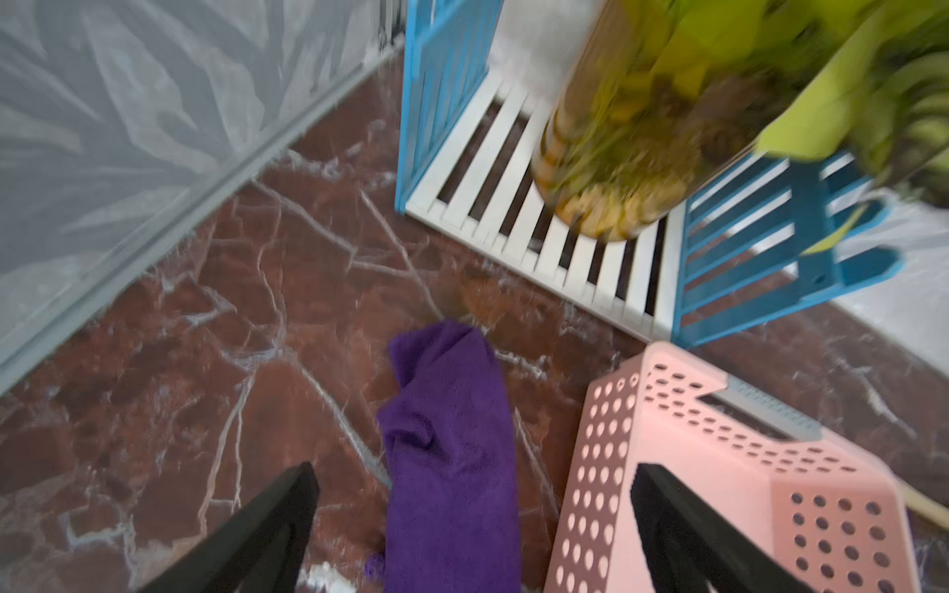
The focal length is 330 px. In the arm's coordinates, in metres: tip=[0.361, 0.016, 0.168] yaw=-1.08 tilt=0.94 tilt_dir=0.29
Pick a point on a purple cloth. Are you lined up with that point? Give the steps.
Purple cloth: pixel (452, 529)
Spot straight below the gripper: (420, 474)
Gap right in the picture ≈ 0.022 m
Gap up in the picture ≈ -0.029 m
Picture right, in the arm's axes = (cos(yaw), sin(yaw)) = (cos(-1.08), sin(-1.08)) = (0.471, -0.882)
Picture up, in the arm's axes = (-sin(yaw), cos(yaw)) = (0.882, 0.471)
Move = gap right * picture right + gap up * picture up = 0.022 * (0.471, -0.882) + (-0.029) * (0.882, 0.471) = (-0.015, -0.033) m
New position = tip + move = (0.361, 0.016) + (-0.015, -0.033) = (0.346, -0.017) m
Distance to move = sqrt((-0.015)^2 + (-0.033)^2) = 0.036 m
Lined up (within 0.02 m)? 0.036 >= 0.02, so no
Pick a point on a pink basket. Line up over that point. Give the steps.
Pink basket: pixel (805, 492)
Spot straight below the gripper: (420, 474)
Gap right in the picture ≈ 0.312 m
Gap up in the picture ≈ -0.017 m
Picture right, in the arm's axes = (cos(yaw), sin(yaw)) = (cos(-1.08), sin(-1.08)) = (0.471, -0.882)
Picture up, in the arm's axes = (-sin(yaw), cos(yaw)) = (0.882, 0.471)
Move = gap right * picture right + gap up * picture up = 0.312 * (0.471, -0.882) + (-0.017) * (0.882, 0.471) = (0.132, -0.283) m
New position = tip + move = (0.361, 0.016) + (0.132, -0.283) = (0.493, -0.267) m
Distance to move = sqrt(0.132^2 + (-0.283)^2) = 0.312 m
Already lined up (within 0.02 m)? 0.312 >= 0.02, so no
